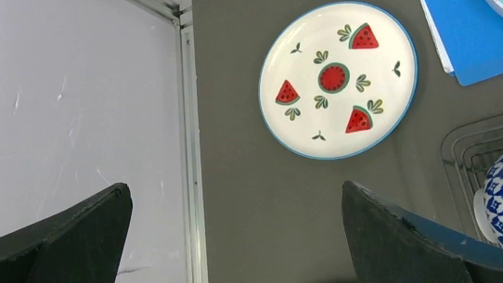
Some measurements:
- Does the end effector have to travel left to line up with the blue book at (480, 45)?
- No
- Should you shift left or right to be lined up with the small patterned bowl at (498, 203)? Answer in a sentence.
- I'd say right.
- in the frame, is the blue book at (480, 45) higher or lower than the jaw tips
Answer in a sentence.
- In the frame, the blue book at (480, 45) appears higher than the jaw tips.
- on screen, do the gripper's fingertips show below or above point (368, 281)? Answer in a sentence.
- In the camera image, the gripper's fingertips are above point (368, 281).
